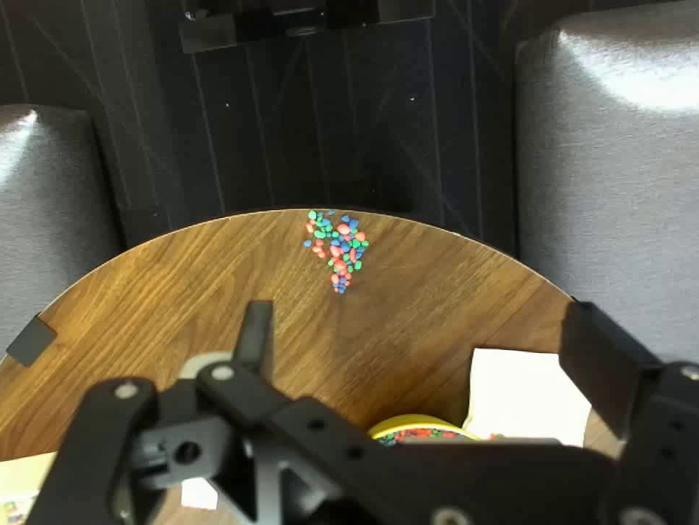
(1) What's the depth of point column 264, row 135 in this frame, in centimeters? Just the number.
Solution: 142
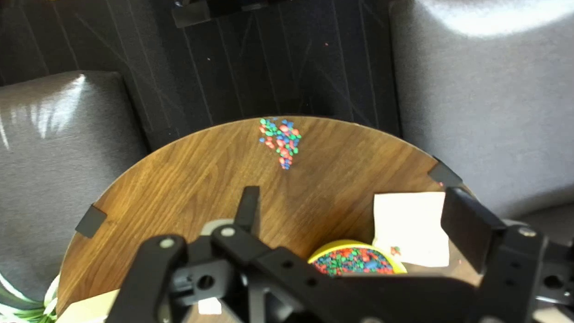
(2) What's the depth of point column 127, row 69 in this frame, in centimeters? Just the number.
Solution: 141
